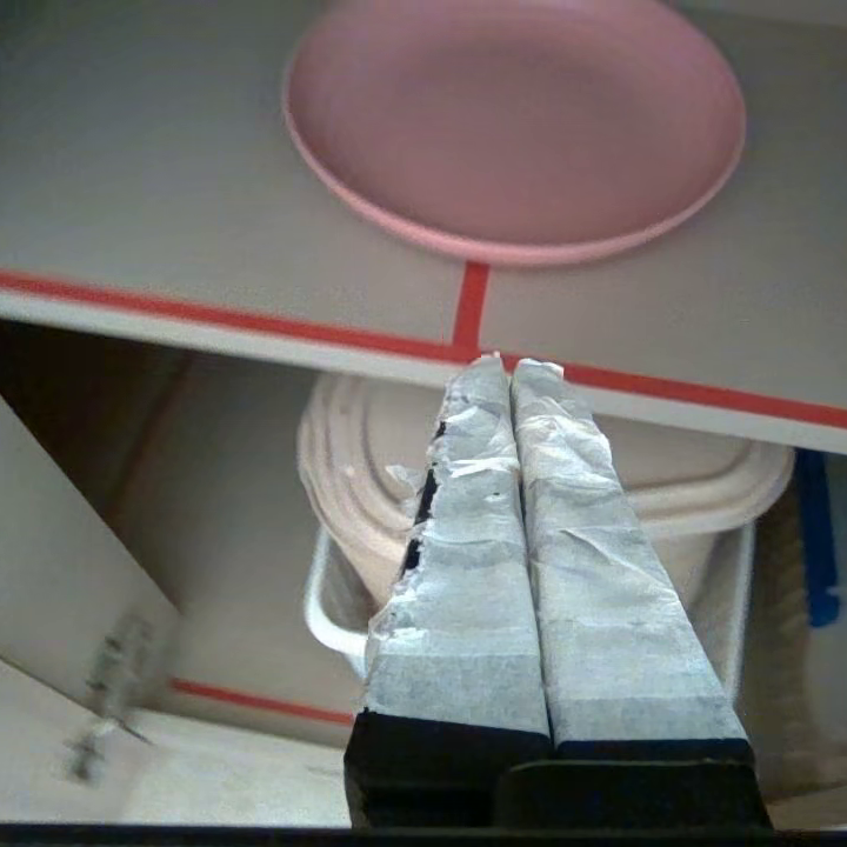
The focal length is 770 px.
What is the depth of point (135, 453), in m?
0.736
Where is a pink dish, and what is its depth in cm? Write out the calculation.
Position in the image: (519, 127)
Edge pixels: (289, 132), (744, 132)
Apparent size = 744 − 289 = 455 px
Physical size ≈ 19.2 cm
Distance from the camera = focal length × physical size ÷ apparent size = 770 × 19.2 ÷ 455 = 32.5 cm
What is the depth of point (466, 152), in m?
0.335
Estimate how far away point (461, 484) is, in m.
0.096
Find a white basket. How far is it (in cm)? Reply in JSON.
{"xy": [335, 598], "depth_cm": 46.5}
